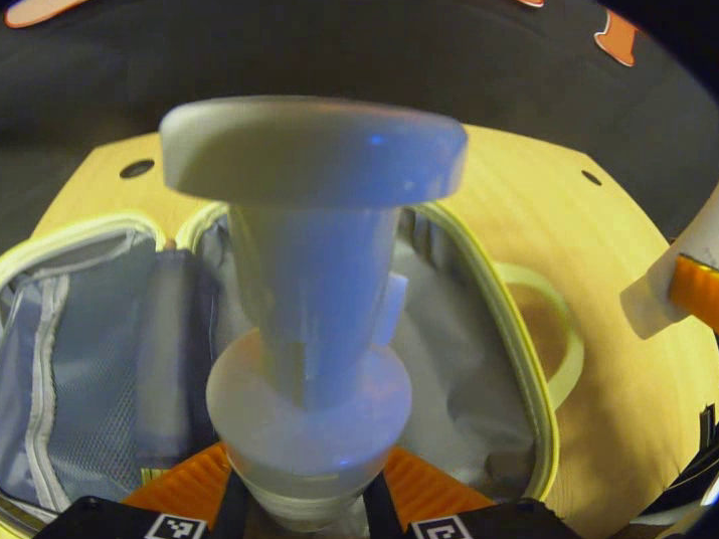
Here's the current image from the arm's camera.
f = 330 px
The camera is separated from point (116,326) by 0.185 metres.
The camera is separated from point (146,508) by 0.053 metres.
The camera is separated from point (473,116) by 0.557 metres.
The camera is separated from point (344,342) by 0.062 metres.
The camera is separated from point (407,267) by 0.278 metres.
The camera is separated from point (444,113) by 0.547 metres.
